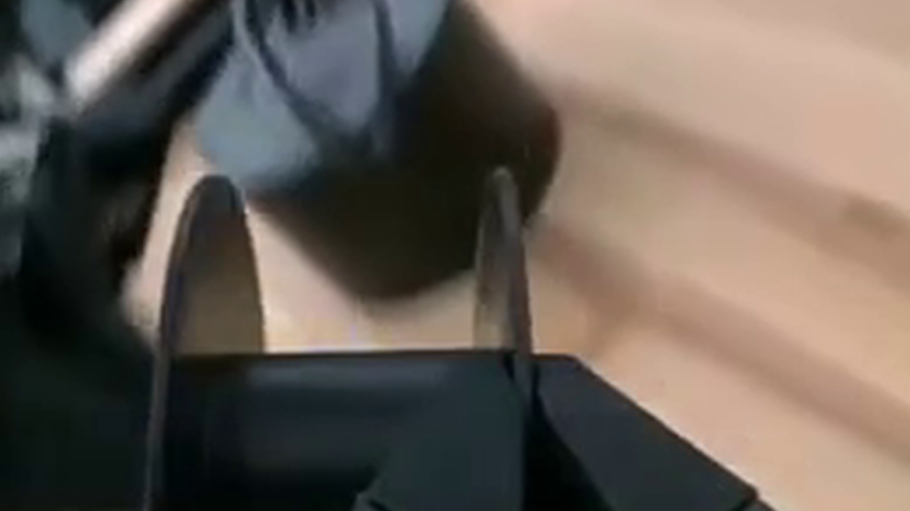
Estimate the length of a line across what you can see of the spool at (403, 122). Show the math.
True size ≈ 9.3 cm
Opposite edges: (272, 222), (501, 49)
Size in the image = sqrt((501 - 272)^2 + (222 - 49)^2) = 287 px
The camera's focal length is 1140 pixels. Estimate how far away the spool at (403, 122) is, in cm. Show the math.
Distance from the camera = focal length * true size / size in the image = 1140 * 9.3 / 287 = 36.9 cm
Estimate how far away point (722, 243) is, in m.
0.328
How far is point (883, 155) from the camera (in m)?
0.312
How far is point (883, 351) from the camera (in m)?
0.277
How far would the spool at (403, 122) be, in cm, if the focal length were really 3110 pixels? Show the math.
Distance from the camera = focal length * true size / size in the image = 3110 * 9.3 / 287 = 100.8 cm
